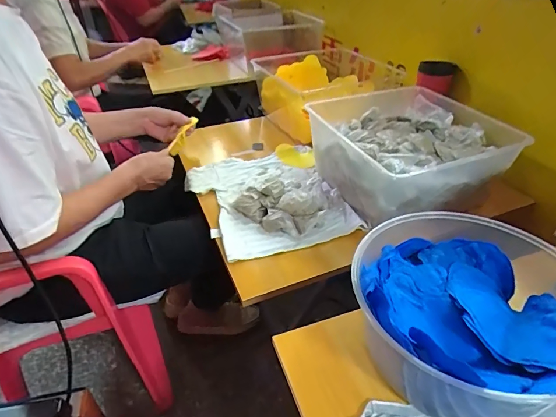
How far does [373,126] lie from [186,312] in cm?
68.5

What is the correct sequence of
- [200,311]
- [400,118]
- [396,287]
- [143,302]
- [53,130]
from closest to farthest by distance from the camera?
1. [396,287]
2. [53,130]
3. [143,302]
4. [400,118]
5. [200,311]

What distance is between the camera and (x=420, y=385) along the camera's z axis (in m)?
0.341

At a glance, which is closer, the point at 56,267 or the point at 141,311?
the point at 56,267

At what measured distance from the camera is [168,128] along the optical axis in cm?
88.5

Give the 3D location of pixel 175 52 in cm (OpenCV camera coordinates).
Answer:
(-42.2, -64.3, 152.1)

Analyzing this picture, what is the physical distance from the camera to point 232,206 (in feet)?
2.279

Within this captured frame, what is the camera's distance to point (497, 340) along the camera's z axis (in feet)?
1.197

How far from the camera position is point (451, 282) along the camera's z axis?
1.390 ft

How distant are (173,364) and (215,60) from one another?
3.532ft

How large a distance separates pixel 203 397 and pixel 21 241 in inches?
23.95

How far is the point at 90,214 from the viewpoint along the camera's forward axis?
650 mm

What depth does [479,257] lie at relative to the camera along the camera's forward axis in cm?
44.4

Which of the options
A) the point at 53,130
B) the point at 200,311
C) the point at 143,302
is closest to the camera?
the point at 53,130

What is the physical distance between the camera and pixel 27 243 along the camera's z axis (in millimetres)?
509

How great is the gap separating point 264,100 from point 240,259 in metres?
0.575

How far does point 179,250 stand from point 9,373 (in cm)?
40.6

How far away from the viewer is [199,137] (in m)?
1.057

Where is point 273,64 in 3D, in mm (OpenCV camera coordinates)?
(-13, -417, 1069)

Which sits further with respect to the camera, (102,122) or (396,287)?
(102,122)

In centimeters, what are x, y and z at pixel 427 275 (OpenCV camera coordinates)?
(17.6, 7.9, 43.5)

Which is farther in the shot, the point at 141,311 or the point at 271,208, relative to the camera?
the point at 141,311

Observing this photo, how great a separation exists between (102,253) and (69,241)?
6.9 cm
